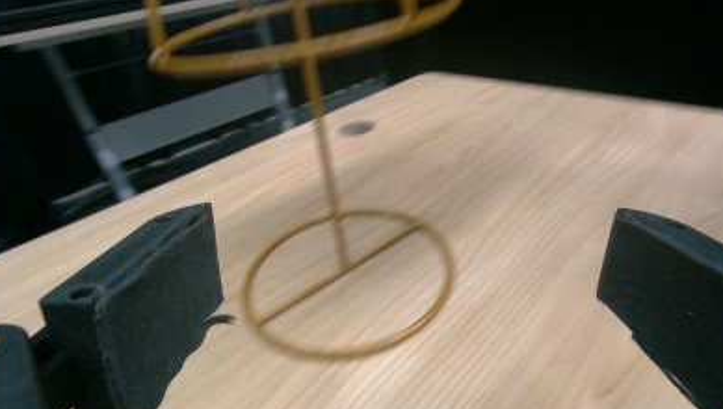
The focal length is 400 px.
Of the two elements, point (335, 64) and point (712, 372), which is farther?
point (335, 64)

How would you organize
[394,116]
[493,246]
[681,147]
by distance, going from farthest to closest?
1. [394,116]
2. [681,147]
3. [493,246]

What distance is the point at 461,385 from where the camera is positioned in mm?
218

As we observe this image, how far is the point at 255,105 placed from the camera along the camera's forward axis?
188.4cm

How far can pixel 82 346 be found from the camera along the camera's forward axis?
2.25 inches

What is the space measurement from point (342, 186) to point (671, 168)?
0.315 meters

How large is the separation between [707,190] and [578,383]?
0.787 ft

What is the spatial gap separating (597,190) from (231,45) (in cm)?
194.5

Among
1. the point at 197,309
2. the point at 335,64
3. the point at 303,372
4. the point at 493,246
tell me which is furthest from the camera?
the point at 335,64

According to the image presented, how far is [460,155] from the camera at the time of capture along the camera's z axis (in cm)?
44.8

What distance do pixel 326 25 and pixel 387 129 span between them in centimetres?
210.6

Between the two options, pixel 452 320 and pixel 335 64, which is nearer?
pixel 452 320

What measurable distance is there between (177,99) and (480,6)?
1239mm

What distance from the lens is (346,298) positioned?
0.287m

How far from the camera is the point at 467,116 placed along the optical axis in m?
0.543

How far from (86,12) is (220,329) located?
96.2 cm

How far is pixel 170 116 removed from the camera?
5.442ft

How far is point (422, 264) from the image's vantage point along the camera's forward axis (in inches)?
11.99

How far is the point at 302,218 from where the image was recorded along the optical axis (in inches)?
15.22

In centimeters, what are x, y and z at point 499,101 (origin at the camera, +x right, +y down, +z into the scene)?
(19.8, -14.8, 57.6)

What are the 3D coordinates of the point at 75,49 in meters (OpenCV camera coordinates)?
(-1.030, -0.559, 1.475)

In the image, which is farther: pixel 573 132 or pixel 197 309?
pixel 573 132

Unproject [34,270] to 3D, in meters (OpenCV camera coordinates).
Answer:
(-0.301, 0.061, 0.376)
